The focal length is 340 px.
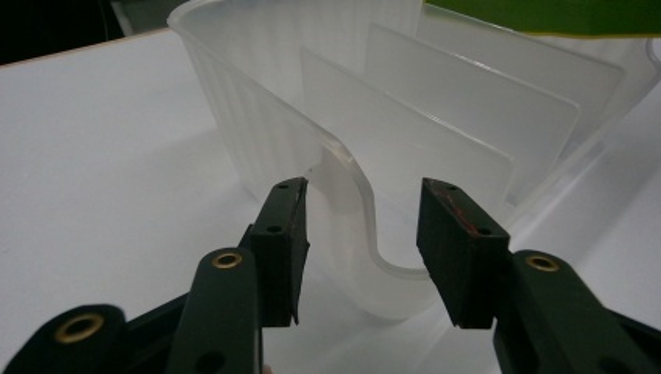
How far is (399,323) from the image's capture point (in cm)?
14.1

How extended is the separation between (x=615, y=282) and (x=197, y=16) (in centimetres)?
22.0

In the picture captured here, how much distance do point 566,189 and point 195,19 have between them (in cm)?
21.3

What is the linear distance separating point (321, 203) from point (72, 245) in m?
0.148

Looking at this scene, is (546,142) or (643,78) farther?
(643,78)

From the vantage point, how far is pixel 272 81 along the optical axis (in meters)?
0.183

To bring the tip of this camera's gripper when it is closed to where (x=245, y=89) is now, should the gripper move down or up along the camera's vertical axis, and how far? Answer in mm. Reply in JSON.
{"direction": "up", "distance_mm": 35}

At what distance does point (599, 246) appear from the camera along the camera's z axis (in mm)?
167

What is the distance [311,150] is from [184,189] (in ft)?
0.458

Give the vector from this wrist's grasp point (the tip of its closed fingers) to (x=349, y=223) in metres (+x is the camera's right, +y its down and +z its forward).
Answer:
(-0.005, 0.002, -0.027)

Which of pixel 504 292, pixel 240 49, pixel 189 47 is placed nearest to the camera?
pixel 504 292

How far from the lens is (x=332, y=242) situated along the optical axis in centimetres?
10.6

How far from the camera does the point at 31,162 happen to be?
210 mm

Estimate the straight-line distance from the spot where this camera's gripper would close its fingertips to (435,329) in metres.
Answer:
0.066

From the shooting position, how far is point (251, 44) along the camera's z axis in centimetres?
16.8

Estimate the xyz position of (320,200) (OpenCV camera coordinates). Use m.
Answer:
(-0.003, 0.004, 0.094)

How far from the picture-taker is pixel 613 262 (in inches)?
6.32

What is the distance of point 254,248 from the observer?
0.216ft

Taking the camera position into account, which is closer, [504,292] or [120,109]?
[504,292]

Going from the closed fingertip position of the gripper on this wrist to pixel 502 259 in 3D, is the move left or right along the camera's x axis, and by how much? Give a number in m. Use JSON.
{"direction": "right", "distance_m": 0.024}

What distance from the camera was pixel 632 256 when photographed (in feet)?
0.536

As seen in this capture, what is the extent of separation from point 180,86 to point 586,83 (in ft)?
0.907

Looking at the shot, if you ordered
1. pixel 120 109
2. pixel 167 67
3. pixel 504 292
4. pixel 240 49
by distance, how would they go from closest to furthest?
pixel 504 292
pixel 240 49
pixel 120 109
pixel 167 67

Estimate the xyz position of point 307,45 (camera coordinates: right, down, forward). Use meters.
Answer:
(-0.013, -0.079, 0.188)

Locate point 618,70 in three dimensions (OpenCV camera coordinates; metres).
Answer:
(0.139, -0.056, 0.162)

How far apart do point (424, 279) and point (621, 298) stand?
120mm

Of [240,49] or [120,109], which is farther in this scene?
[120,109]
